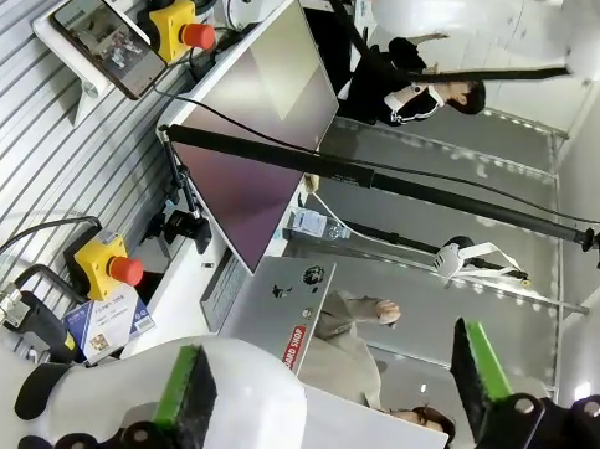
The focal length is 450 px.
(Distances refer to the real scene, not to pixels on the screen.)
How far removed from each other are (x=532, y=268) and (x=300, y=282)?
97.52 inches

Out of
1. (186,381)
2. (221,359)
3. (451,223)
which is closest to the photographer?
(186,381)

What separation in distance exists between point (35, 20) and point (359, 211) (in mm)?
2845

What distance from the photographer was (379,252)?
3.184 m

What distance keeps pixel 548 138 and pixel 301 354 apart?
12.141 feet

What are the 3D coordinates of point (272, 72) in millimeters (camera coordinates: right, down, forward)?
(-60, -332, 944)

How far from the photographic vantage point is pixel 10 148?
0.431 m

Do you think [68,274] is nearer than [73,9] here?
No

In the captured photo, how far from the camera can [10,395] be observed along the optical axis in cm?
23.3

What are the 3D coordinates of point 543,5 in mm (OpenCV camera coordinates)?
(382, -347, 576)

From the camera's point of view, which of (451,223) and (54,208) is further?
(451,223)

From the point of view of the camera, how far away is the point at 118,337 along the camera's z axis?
61.0 cm

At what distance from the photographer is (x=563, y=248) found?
9.808 ft

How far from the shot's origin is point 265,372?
0.238 meters

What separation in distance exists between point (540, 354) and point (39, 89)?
3.086 m

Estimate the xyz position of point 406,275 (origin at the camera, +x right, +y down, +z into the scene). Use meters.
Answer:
(0.751, 0.363, 3.087)

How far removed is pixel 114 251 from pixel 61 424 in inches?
16.12

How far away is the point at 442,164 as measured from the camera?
11.189 ft

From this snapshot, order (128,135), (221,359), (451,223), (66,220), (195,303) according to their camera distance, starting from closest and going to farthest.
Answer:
1. (221,359)
2. (66,220)
3. (128,135)
4. (195,303)
5. (451,223)

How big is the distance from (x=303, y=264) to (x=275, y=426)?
0.850m

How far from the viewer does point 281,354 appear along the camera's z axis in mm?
925

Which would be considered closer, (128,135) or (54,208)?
(54,208)

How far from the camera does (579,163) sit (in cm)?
323.4
